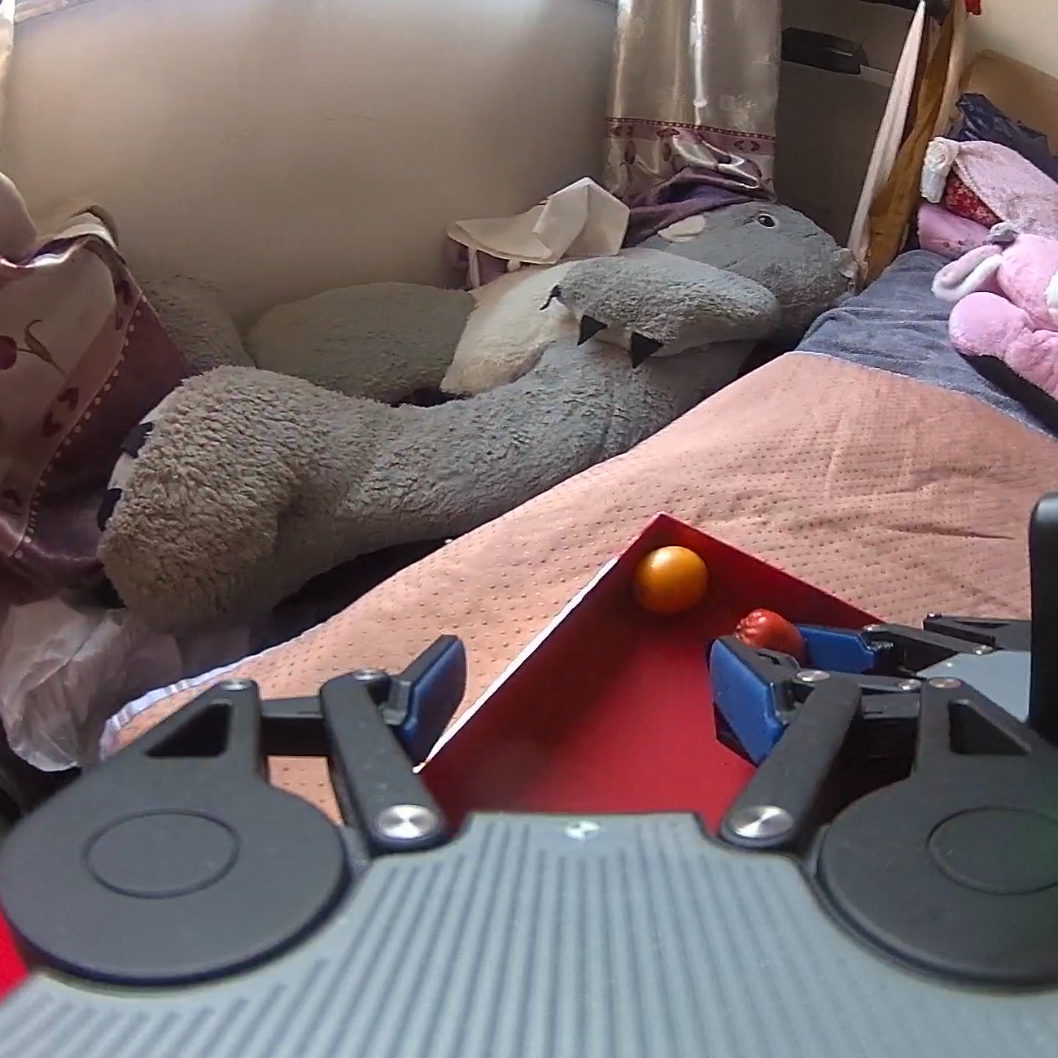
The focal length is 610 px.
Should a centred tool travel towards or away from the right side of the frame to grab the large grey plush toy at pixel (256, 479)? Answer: away from
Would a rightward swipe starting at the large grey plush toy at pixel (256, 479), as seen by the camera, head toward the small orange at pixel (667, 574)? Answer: yes
